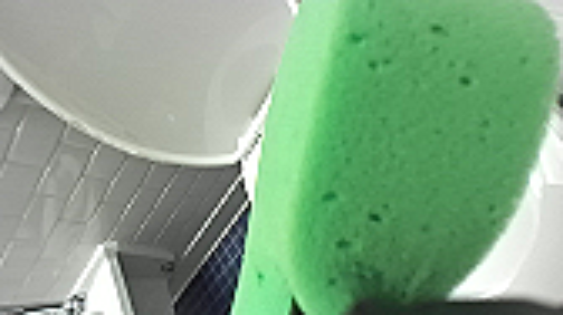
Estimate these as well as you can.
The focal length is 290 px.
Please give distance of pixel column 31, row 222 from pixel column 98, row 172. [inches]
Roughly 8.6in in a straight line.

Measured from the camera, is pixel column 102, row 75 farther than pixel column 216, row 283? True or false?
false

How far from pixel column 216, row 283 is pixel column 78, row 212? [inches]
~22.3in

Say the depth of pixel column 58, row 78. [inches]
That's 16.1in.

